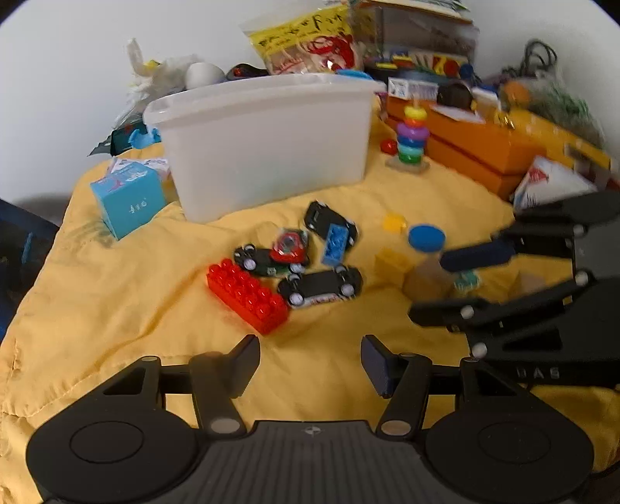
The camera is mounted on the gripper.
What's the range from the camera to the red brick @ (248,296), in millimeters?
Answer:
The red brick @ (248,296) sits about 200 millimeters away.
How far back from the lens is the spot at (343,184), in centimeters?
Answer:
About 36.1 centimeters.
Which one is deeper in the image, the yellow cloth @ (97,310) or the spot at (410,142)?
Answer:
The spot at (410,142), by depth.
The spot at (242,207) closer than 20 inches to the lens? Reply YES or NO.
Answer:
YES
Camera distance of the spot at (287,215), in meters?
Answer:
Approximately 0.298 meters.
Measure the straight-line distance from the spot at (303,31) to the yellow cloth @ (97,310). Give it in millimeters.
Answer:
Around 685 millimeters.
